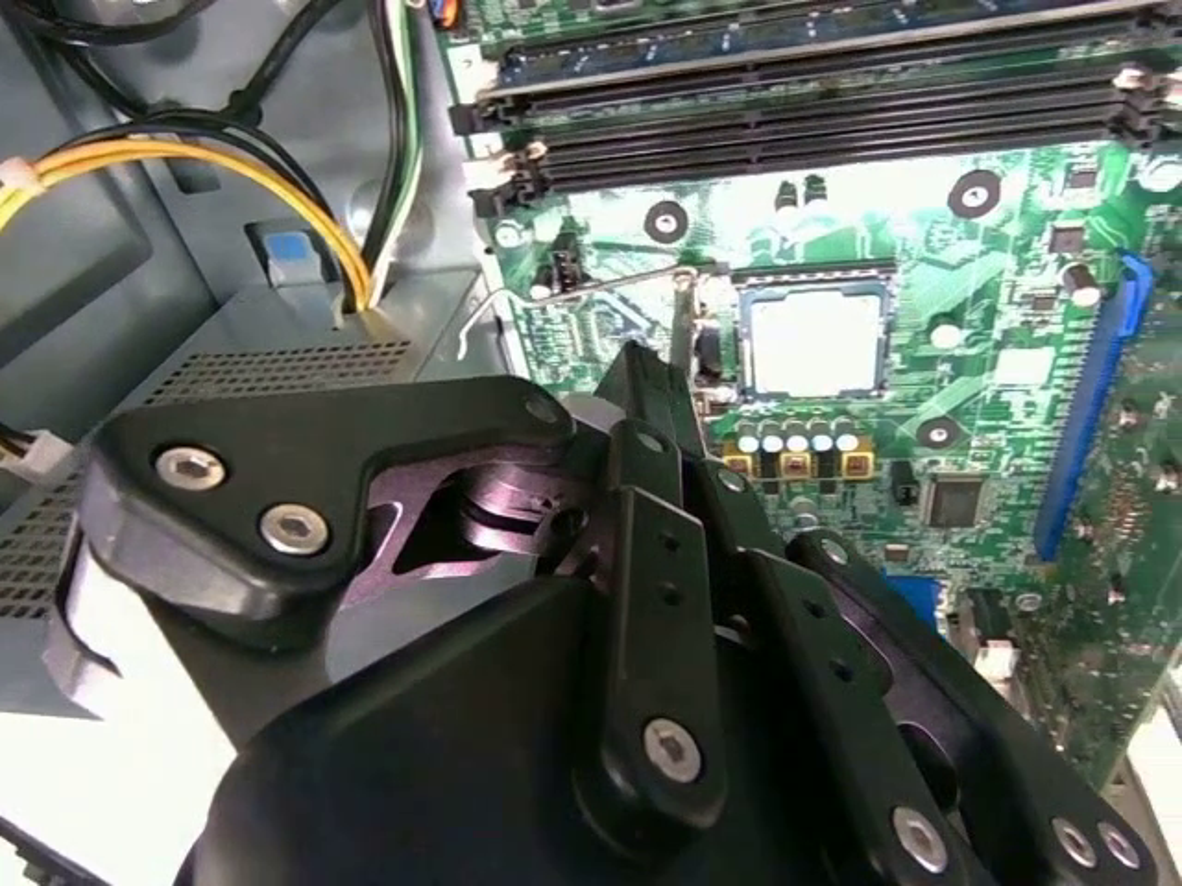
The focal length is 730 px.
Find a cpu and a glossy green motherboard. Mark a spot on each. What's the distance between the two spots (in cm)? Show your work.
Cpu: pixel (813, 338), depth: about 20.2 cm
Glossy green motherboard: pixel (996, 277), depth: about 18.8 cm
Offset across the image: about 4.5 cm
Depth offset = 20.2 - 18.8 = 1.4 cm
Distance = sqrt(offset across the image^2 + depth offset^2) = sqrt(4.5^2 + 1.4^2) = 4.7 cm
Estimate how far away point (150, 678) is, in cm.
7.0
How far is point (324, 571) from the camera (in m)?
0.069
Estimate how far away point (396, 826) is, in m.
0.054
